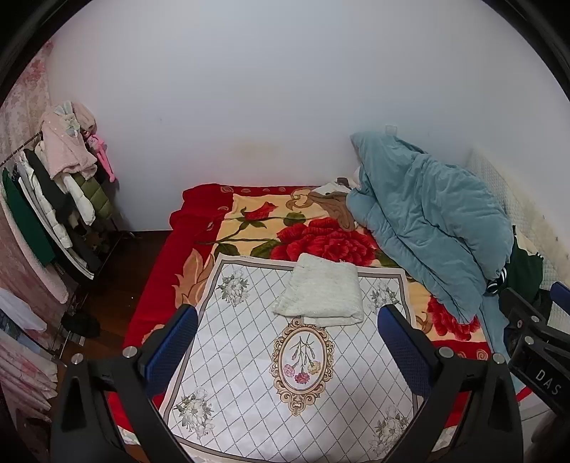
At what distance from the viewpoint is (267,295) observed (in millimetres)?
796

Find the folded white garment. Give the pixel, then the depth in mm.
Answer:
(321,292), 787 mm

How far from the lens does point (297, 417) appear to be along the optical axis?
18.59 inches

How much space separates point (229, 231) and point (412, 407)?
1.07 m

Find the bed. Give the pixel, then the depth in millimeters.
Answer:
[160, 278], 832 millimeters

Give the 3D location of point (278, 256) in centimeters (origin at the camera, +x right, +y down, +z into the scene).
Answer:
(-3.3, 6.5, 93.5)

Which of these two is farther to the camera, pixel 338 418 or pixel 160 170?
pixel 160 170

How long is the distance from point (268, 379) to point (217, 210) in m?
0.90

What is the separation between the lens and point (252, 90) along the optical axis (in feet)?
3.05

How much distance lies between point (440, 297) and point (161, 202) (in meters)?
1.80

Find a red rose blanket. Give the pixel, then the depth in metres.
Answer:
[321,246], 0.970 metres

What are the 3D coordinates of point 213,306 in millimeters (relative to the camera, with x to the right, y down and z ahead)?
(-272, 243, 755)

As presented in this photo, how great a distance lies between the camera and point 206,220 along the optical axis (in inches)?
43.44

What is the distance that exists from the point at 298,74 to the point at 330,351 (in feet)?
3.97

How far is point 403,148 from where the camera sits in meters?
0.91

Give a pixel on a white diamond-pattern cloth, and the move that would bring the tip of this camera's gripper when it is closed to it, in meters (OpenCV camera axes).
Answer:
(249, 356), offset (-0.116, 0.332, 0.490)

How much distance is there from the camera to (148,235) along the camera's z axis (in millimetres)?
1669

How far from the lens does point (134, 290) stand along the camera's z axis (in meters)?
1.29

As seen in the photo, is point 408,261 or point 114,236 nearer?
point 408,261

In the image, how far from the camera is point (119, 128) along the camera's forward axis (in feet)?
3.27

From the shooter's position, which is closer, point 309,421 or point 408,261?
point 309,421

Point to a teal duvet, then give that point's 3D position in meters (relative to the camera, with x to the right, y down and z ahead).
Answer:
(428, 221), at (0.595, -0.085, 0.780)
